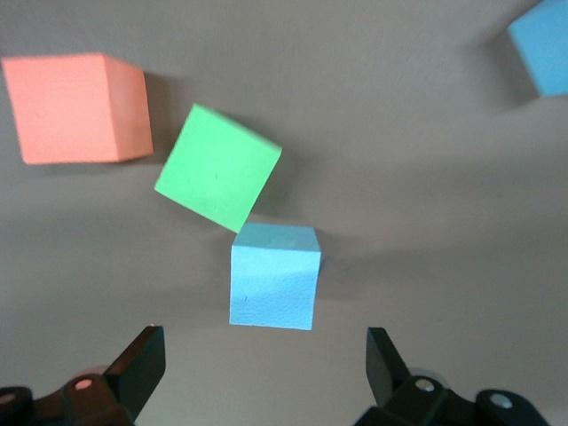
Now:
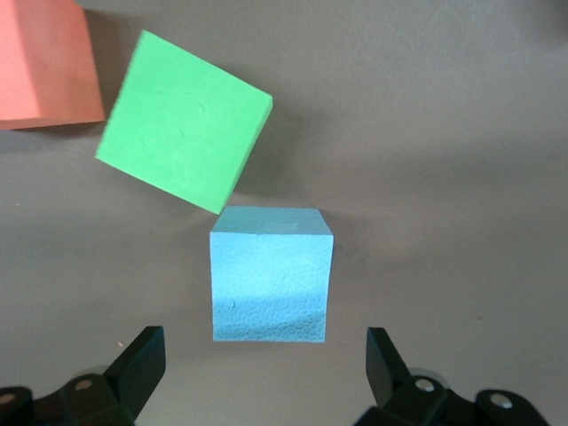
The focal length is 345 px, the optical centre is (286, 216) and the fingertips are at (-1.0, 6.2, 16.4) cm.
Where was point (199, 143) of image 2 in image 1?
[227, 182]
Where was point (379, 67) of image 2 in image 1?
[365, 120]
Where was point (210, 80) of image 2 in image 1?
[238, 141]
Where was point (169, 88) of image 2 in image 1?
[208, 144]
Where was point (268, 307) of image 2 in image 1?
[270, 302]
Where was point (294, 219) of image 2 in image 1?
[293, 236]
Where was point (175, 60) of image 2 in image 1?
[213, 126]
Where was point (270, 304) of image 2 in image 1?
[272, 299]
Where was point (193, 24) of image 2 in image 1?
[223, 85]
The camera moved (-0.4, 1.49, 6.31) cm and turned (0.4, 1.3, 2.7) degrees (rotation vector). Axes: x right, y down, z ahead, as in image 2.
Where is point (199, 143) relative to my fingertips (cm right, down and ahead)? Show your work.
Match in image 1: (227, 182)
Lens distortion: small
Without the rotation = (227, 182) rotated by (-0.4, -1.3, -2.7) degrees = (217, 187)
Disparity in y = 187 - 143 = 44 px
Pixels from centre = 187 - 216 = -29 px
Depth = (focal length × move down - pixels from centre × move ahead) / disparity = (345 × 1.49 - (-29) × 6.31) / 44 = (514.05 - (-182.99)) / 44 = 697.04 / 44 = 15.8 cm
Right of the camera = (x - centre x) × depth / focal length = (199 - 286) × 15.8 / 345 = -4.0 cm
Down from the camera = (y - centre y) × depth / focal length = (143 - 216) × 15.8 / 345 = -3.3 cm
Offset = (right, down, depth) - fingertips = (-4.0, -3.3, 15.8) - (-1.0, 6.2, 16.4) = (-3.0, -9.5, -0.6) cm
Is that point where the fingertips would close? no
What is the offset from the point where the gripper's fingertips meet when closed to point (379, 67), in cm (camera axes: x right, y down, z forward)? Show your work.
Match in image 1: (365, 120)
Lens distortion: small
Without the rotation = (365, 120) rotated by (-0.4, -1.3, -2.7) degrees = (352, 120)
Disparity in y = 120 - 67 = 53 px
Pixels from centre = 120 - 216 = -96 px
Depth = (focal length × move down - pixels from centre × move ahead) / disparity = (345 × 1.49 - (-96) × 6.31) / 53 = (514.05 - (-605.76)) / 53 = 1119.81 / 53 = 21.1 cm
Right of the camera = (x - centre x) × depth / focal length = (379 - 286) × 21.1 / 345 = 5.7 cm
Down from the camera = (y - centre y) × depth / focal length = (67 - 216) × 21.1 / 345 = -9.1 cm
Offset = (right, down, depth) - fingertips = (5.7, -9.1, 21.1) - (-1.0, 6.2, 16.4) = (6.7, -15.3, 4.7) cm
Is that point where the fingertips would close? no
